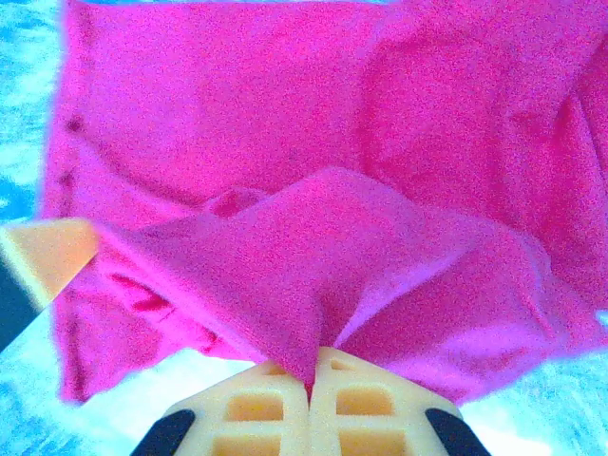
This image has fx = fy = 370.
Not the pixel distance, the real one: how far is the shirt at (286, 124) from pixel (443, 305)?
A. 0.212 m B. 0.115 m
A
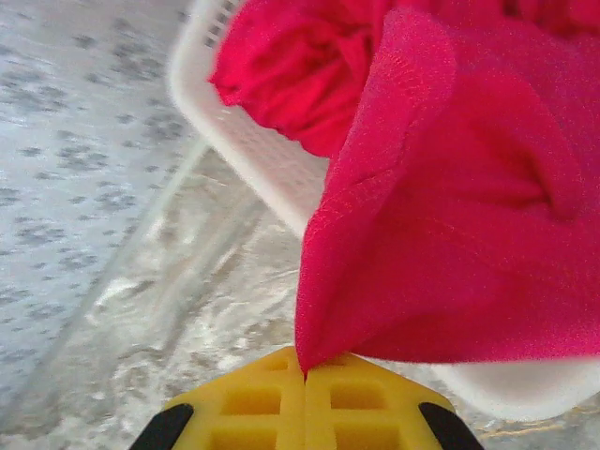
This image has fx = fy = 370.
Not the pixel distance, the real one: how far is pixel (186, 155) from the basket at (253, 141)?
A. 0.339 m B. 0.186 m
B
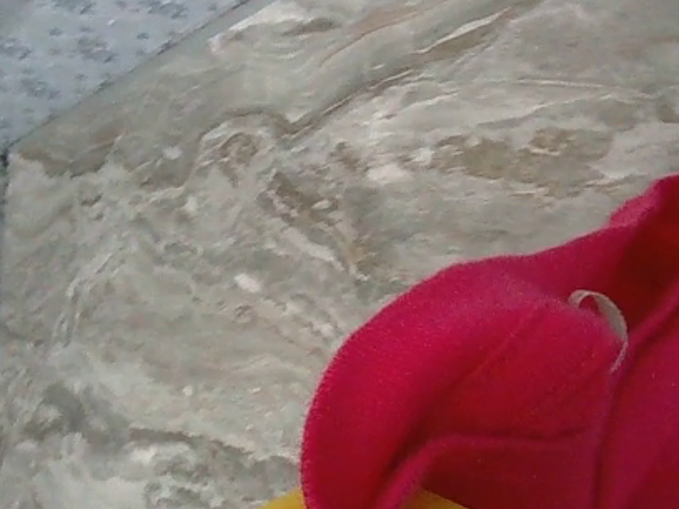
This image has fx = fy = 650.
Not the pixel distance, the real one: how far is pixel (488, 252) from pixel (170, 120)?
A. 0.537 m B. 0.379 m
B
